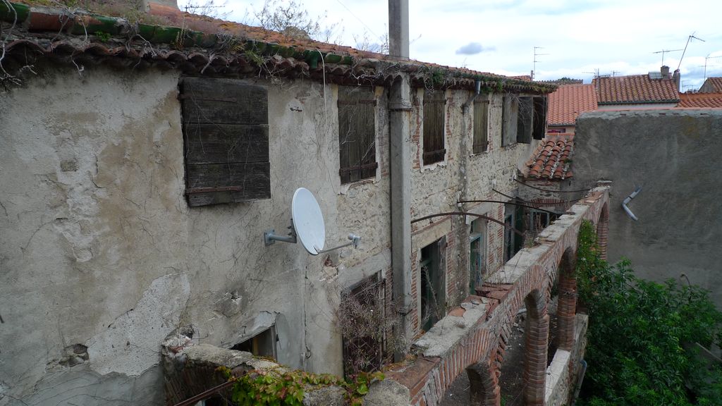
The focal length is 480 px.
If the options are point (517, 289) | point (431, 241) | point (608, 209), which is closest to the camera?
point (517, 289)

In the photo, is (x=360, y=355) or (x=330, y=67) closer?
(x=330, y=67)

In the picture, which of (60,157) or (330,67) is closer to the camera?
(60,157)

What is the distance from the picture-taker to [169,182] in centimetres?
407

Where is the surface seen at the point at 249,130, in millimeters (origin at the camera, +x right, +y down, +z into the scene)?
(-1069, -692, 4582)

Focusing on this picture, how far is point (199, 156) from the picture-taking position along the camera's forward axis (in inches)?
167

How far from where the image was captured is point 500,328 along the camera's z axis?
5.51 m

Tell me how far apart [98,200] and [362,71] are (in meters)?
3.50

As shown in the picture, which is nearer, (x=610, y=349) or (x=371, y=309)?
(x=371, y=309)

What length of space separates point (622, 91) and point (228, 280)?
2712 centimetres

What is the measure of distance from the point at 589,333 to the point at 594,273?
5.06ft

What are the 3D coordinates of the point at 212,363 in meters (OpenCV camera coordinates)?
(-1.22, 1.32, 3.94)

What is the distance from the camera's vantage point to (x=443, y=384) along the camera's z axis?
426 centimetres

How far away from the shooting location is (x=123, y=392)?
3959mm

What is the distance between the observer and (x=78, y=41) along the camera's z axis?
3.25 meters

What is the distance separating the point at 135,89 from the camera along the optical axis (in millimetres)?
3760

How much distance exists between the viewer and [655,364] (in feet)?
29.0

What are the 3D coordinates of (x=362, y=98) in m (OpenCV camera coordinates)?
(0.01, -1.41, 6.43)

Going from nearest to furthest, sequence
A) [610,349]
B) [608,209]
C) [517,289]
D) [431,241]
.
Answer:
[517,289] → [431,241] → [610,349] → [608,209]

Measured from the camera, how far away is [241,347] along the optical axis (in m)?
5.29

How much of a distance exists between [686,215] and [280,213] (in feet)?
34.4

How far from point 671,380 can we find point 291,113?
27.4 feet

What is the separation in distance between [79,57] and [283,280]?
2.94 meters
